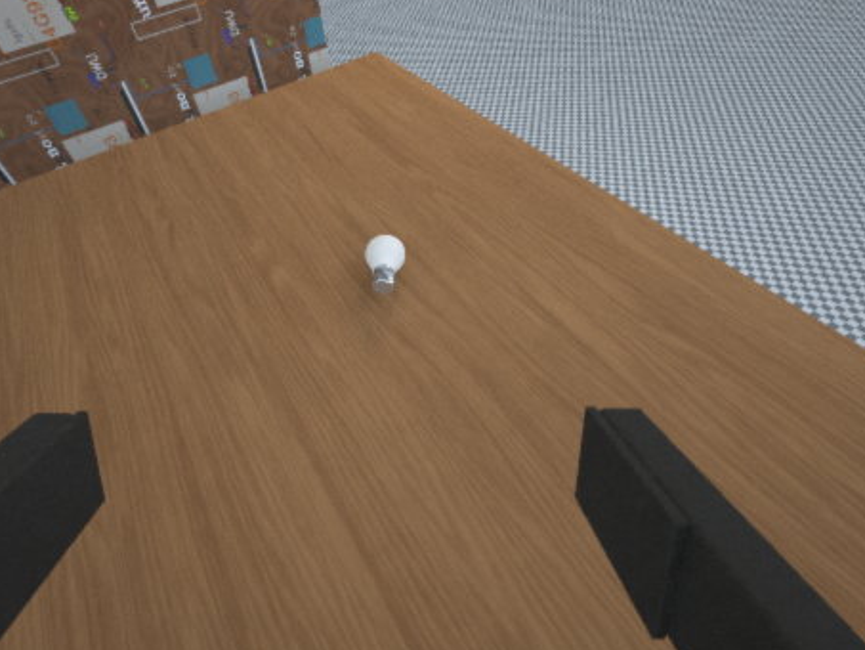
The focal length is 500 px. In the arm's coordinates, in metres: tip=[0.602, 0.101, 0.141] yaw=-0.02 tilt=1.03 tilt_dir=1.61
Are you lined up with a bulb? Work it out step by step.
Bulb: at (384, 260)
Where the gripper would land if lowered straight down: (395, 599)
Offset right in the picture ≈ -0.001 m
Offset up in the picture ≈ 0.188 m
Picture right, in the arm's axes = (cos(yaw), sin(yaw)) = (cos(-0.02), sin(-0.02)) = (1.000, -0.020)
Picture up, in the arm's axes = (-sin(yaw), cos(yaw)) = (0.020, 1.000)
Move = offset right · picture right + offset up · picture up = -0.001 · (1.000, -0.020) + 0.188 · (0.020, 1.000) = (0.003, 0.188) m
Goal = tip + move = (0.602, 0.101) + (0.003, 0.188) = (0.605, 0.289) m
Distance to move = √(0.003² + 0.188²) = 0.188 m
Lined up (within 0.02 m)? 0.188 ≥ 0.02, so no
